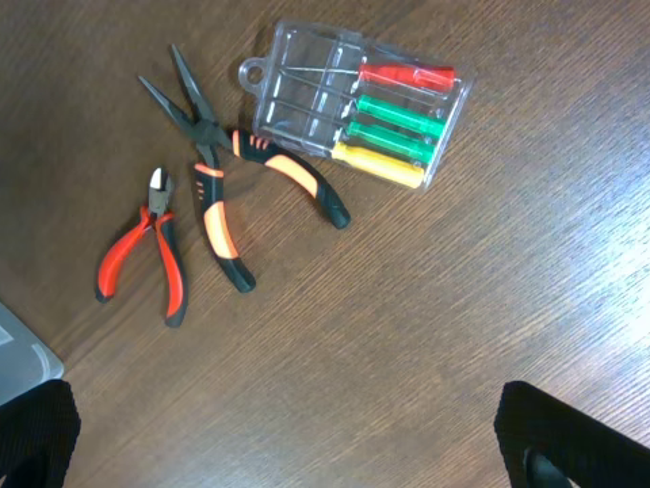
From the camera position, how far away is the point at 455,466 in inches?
12.17

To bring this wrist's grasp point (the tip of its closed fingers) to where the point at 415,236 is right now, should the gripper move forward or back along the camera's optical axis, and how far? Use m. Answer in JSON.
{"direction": "forward", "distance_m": 0.191}

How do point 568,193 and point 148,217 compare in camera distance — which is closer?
point 568,193

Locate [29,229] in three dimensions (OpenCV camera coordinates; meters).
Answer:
(-0.232, -0.011, 0.323)

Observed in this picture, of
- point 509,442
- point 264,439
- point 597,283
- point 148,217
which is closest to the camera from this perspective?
point 509,442

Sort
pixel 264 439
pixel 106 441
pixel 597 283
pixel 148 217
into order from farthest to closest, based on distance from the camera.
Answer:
pixel 106 441
pixel 264 439
pixel 148 217
pixel 597 283

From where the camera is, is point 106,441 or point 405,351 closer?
point 405,351

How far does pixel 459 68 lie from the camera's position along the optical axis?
265 mm

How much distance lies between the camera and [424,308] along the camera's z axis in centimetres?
29.3

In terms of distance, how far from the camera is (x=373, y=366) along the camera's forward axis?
30.4 centimetres

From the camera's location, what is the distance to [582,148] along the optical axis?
0.868 ft

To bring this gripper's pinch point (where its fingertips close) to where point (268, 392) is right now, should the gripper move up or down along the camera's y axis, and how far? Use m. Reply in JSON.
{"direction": "down", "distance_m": 0.074}

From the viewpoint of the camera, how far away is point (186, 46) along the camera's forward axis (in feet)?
0.93

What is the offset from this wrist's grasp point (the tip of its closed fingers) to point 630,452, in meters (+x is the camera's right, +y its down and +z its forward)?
(0.053, -0.004, -0.027)

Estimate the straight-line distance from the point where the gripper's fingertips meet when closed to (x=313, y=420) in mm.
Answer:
242

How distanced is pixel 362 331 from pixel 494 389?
0.304ft

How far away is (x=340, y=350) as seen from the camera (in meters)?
0.31

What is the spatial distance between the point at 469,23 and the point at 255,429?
12.01 inches

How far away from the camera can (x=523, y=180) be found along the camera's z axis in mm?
272

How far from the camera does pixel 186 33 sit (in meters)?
0.28

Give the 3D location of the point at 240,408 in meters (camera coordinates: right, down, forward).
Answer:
(-0.064, 0.123, 0.324)

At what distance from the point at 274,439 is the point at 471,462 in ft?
0.45

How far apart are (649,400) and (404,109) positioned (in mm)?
231

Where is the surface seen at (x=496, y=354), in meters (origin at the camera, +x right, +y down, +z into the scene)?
(0.109, 0.071, 0.292)

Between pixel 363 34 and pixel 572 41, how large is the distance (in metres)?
0.12

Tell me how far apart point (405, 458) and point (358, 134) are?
0.734 feet
